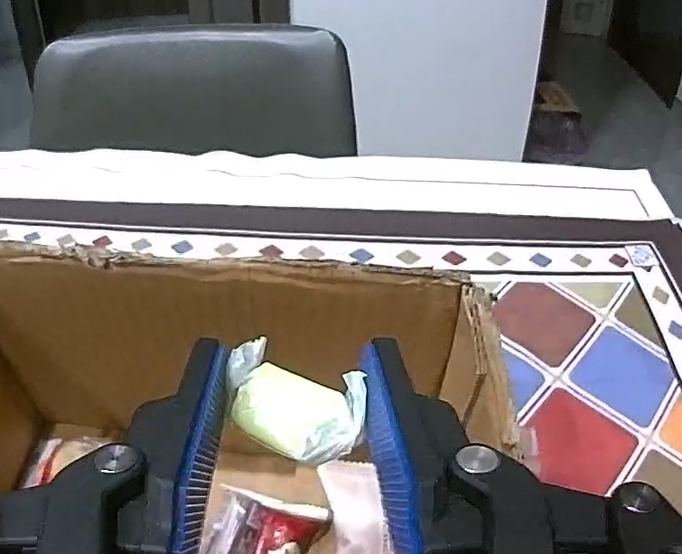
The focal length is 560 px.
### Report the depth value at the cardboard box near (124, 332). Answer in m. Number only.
0.226

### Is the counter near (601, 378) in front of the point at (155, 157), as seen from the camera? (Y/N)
Y

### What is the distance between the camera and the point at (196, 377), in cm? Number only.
10.1

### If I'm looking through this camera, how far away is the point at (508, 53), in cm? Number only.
118.2

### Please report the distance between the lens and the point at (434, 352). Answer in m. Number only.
0.222

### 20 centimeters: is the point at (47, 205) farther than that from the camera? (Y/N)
Y

